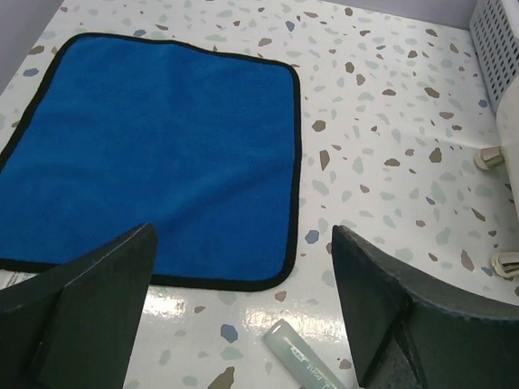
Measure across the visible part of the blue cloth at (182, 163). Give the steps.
True size ~ 28.5 cm
Edge pixels: (7, 147), (298, 175)
Apparent size = sqrt((298 - 7)**2 + (175 - 147)**2) = 292 px
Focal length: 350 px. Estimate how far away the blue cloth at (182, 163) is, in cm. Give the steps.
Depth = focal length * true size / apparent size = 350 * 28.5 / 292 = 34.2 cm
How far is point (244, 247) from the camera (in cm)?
31.7
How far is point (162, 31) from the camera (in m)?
0.446
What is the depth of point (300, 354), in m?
0.279
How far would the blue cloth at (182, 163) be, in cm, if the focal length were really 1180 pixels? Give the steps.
Depth = focal length * true size / apparent size = 1180 * 28.5 / 292 = 115.2 cm
